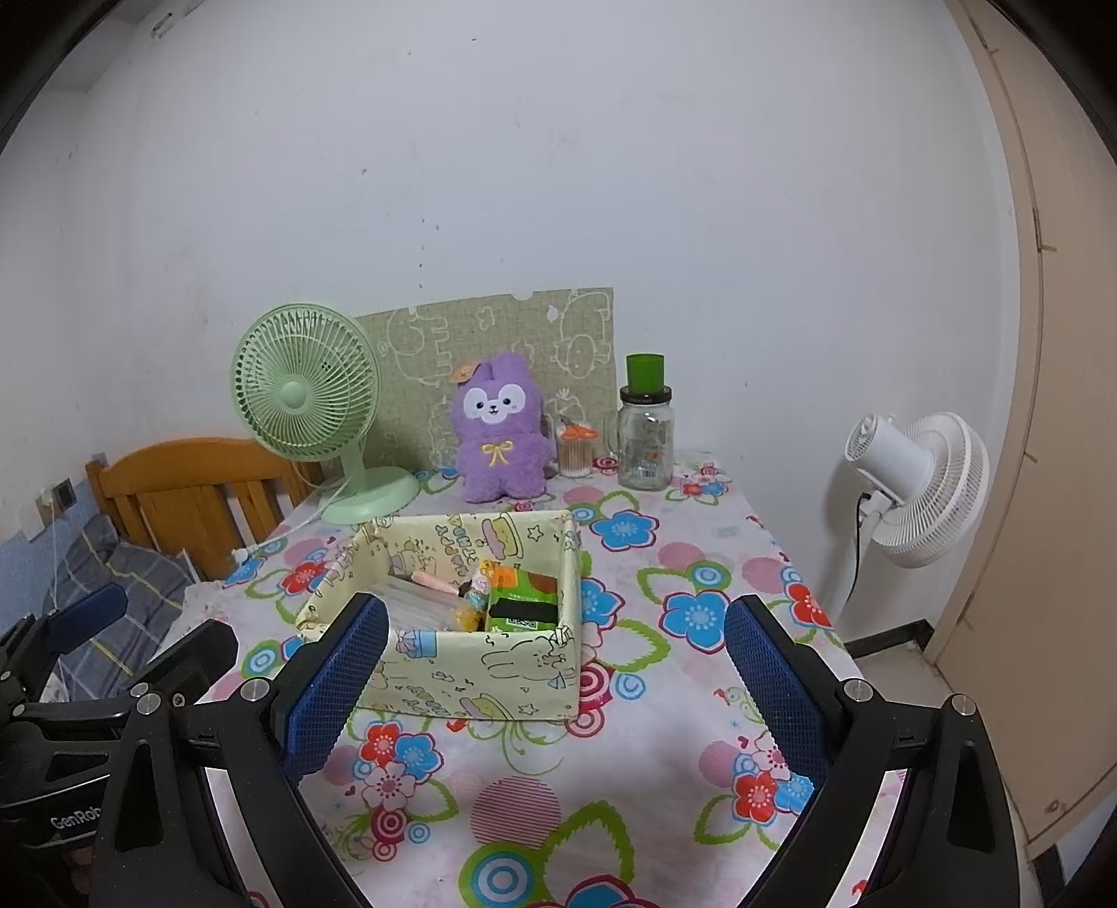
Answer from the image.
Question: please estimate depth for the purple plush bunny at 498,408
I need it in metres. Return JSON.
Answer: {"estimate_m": 0.599}

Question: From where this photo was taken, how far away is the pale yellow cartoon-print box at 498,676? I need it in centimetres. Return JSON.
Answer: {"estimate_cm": 24.8}

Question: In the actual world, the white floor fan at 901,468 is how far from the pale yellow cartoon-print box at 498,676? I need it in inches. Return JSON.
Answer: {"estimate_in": 26.4}

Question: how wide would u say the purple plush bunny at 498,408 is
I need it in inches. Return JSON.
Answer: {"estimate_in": 4.8}

